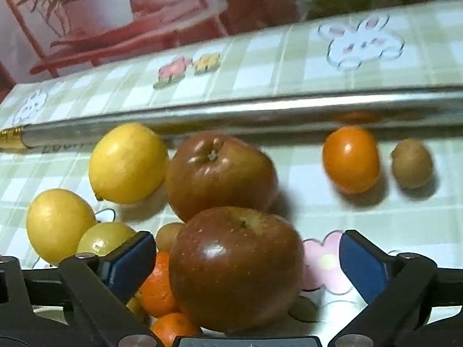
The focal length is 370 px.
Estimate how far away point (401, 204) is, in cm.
20.3
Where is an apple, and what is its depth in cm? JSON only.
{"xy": [237, 262], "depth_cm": 14.7}
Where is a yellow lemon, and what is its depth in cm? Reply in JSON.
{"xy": [128, 162], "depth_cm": 24.7}
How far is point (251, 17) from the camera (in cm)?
60.0
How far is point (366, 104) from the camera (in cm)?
22.9
